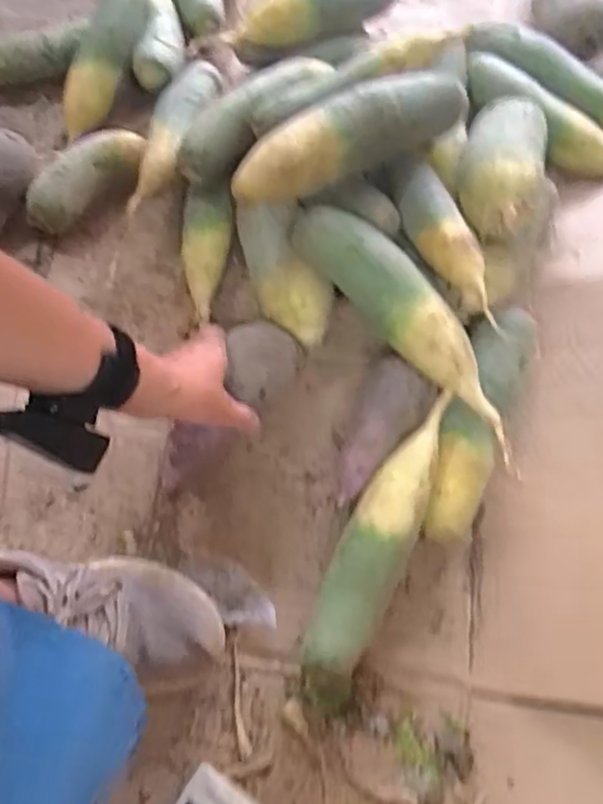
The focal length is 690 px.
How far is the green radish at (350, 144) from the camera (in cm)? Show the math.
Endpoints: (231, 186), (464, 86)
Real size ≈ 22.3 cm
Apparent size = √((464 − 231)² + (186 − 86)²) = 254 px
Depth = focal length × real size ÷ apparent size = 690 × 22.3 ÷ 254 = 60.6 cm
